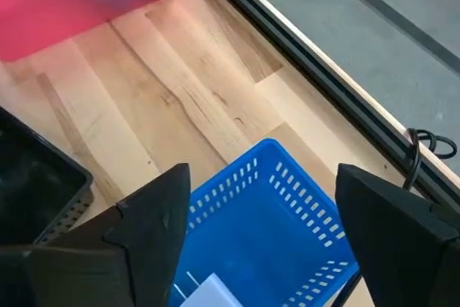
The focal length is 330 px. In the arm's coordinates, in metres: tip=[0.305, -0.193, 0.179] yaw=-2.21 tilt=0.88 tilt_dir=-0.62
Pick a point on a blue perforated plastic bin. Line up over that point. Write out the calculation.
Blue perforated plastic bin: at (265, 222)
Where the gripper would land: (256, 258)
Offset right in the picture ≈ 0.009 m
Offset up in the picture ≈ 0.030 m
Picture right, in the arm's axes = (cos(yaw), sin(yaw)) = (cos(-2.21), sin(-2.21)) = (-0.597, -0.803)
Picture up, in the arm's axes = (-sin(yaw), cos(yaw)) = (0.803, -0.597)
Move = offset right * picture right + offset up * picture up = 0.009 * (-0.597, -0.803) + 0.030 * (0.803, -0.597) = (0.019, -0.025) m
Goal = tip + move = (0.305, -0.193) + (0.019, -0.025) = (0.324, -0.218) m
Distance to move = sqrt(0.019^2 + (-0.025)^2) = 0.031 m
Already lined up (within 0.02 m)? 0.031 >= 0.02, so no
